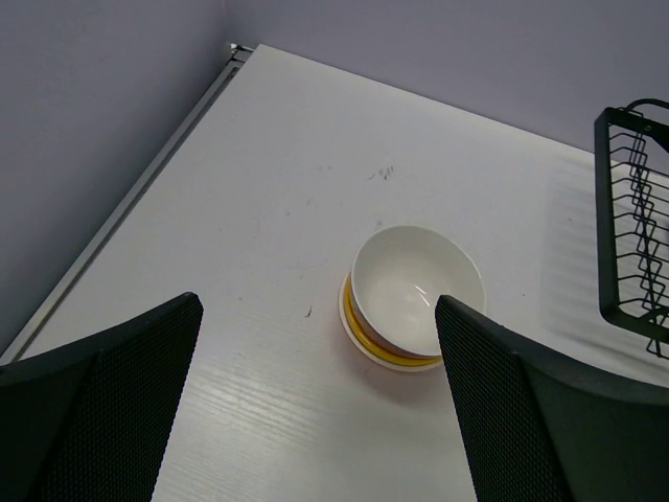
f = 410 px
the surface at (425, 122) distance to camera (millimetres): 579
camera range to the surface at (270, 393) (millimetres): 366
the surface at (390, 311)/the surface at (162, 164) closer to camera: surface at (390, 311)
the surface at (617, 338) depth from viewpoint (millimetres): 440
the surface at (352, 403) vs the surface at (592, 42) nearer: surface at (352, 403)
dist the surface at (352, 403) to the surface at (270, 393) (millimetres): 75
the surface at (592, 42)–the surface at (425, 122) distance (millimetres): 213
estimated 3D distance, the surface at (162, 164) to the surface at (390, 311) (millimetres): 334
